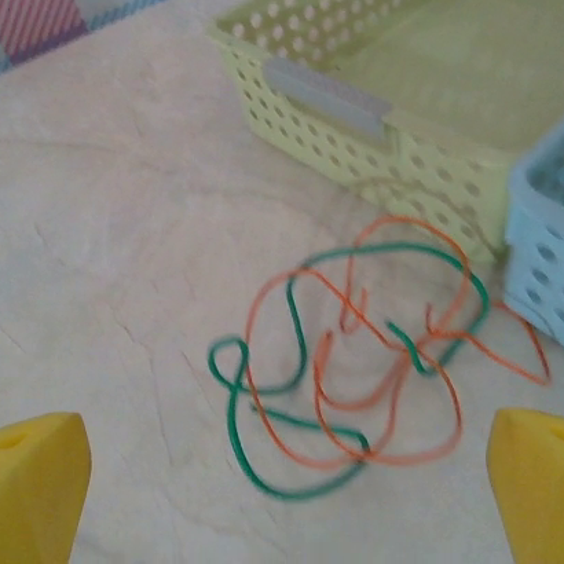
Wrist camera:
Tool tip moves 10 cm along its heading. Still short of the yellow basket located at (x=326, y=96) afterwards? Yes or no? yes
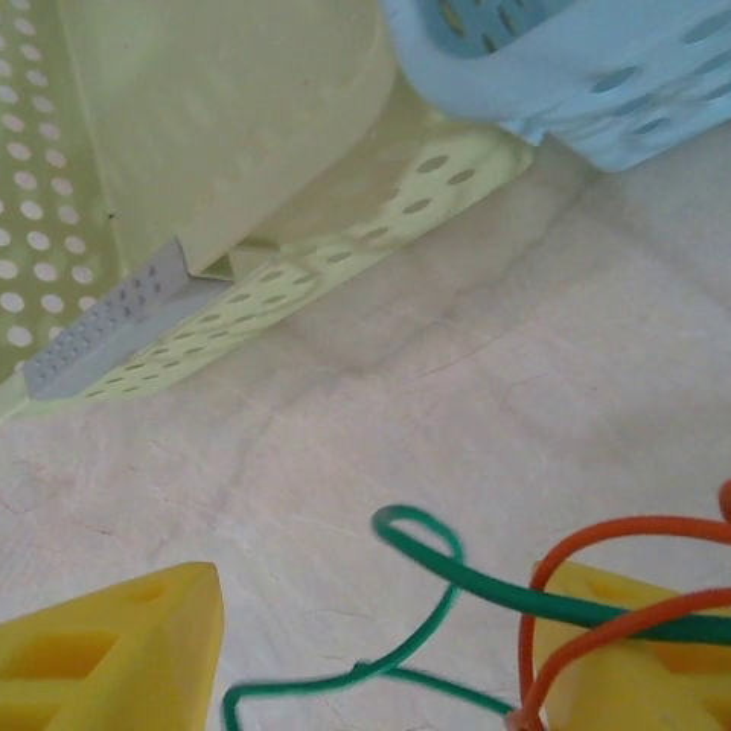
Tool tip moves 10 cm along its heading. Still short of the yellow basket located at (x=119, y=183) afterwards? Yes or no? yes
